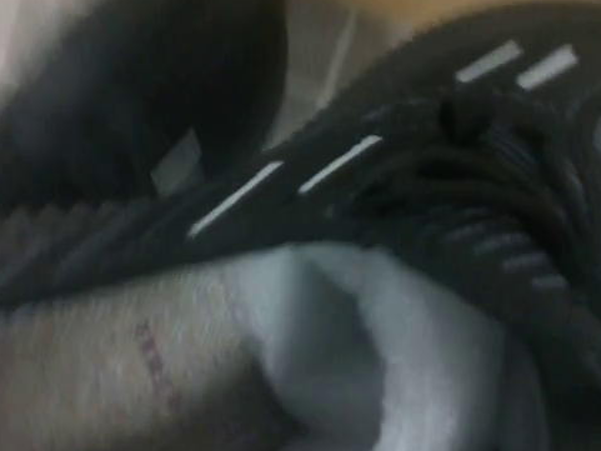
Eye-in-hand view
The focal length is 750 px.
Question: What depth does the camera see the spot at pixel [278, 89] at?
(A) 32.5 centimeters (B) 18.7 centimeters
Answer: A

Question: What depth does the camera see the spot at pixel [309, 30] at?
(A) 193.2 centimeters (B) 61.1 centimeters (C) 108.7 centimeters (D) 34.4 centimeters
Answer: D

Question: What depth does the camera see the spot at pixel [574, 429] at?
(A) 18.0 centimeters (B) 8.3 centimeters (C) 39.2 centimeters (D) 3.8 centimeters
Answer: B

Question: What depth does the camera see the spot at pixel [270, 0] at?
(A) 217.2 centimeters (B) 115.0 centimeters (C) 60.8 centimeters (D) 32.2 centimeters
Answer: D

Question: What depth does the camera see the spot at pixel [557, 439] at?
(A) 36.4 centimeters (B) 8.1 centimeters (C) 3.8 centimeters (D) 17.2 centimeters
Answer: B

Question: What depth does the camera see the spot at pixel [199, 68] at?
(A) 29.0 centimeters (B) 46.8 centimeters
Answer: A

